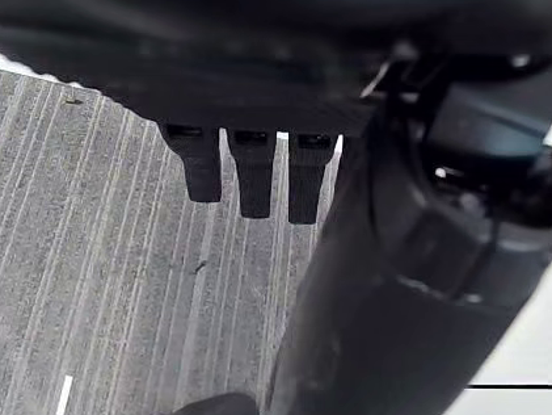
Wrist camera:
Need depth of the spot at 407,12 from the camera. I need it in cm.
~4.7 cm
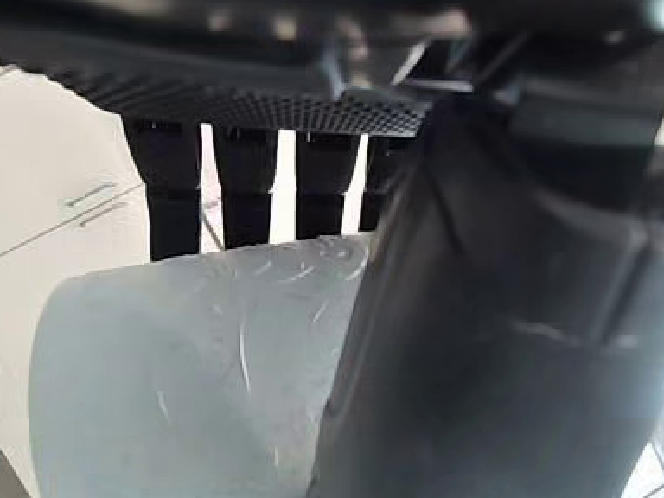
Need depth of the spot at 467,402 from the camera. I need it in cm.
~5.7 cm
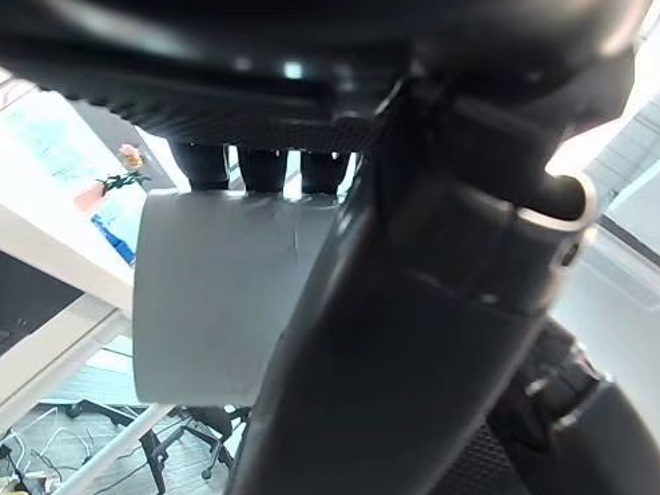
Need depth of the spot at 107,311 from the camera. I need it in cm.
~66.6 cm
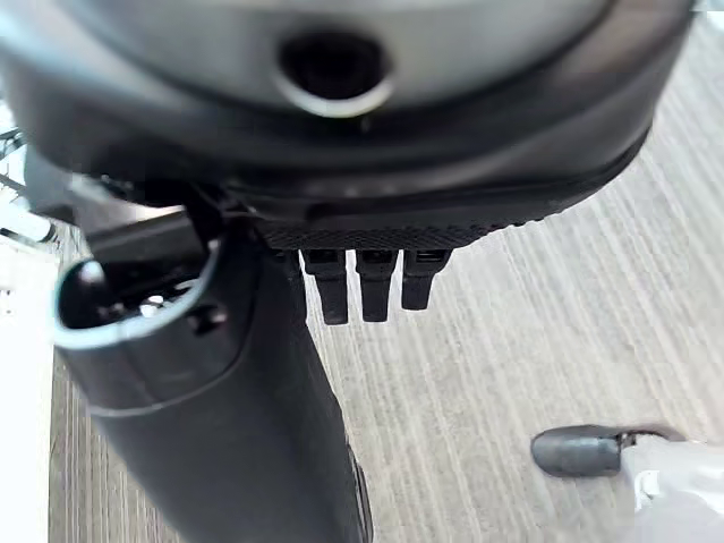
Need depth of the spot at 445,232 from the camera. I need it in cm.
~8.6 cm
